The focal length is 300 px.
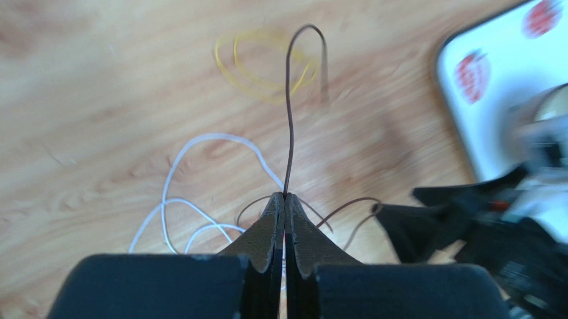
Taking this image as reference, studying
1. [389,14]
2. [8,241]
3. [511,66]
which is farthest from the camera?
[511,66]

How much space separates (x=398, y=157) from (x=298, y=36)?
0.635 feet

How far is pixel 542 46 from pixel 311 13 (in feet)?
1.082

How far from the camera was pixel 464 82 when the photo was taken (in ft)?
1.263

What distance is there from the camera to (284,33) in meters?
0.345

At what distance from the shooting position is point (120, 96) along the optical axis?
31.4 cm

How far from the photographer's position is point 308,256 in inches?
2.87

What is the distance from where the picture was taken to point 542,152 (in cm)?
19.3

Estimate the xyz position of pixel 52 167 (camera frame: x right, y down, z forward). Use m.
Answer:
(-0.237, 0.009, 0.303)

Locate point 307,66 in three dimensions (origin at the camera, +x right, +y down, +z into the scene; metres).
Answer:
(0.028, -0.109, 0.351)

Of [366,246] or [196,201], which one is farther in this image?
[366,246]

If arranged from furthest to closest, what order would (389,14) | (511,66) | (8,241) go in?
(511,66) > (389,14) > (8,241)

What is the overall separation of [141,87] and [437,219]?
314 mm

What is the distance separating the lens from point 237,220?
1.114ft

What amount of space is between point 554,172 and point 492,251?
0.233 ft

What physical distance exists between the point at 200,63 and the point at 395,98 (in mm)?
237

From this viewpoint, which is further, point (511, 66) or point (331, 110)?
point (511, 66)

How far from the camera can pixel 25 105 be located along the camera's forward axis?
298 millimetres

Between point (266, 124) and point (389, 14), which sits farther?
point (389, 14)

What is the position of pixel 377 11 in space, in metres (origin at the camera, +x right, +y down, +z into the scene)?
(0.115, -0.183, 0.366)

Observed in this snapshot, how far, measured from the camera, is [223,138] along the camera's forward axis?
1.097ft

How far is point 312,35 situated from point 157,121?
0.202 meters

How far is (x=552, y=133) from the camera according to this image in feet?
0.608
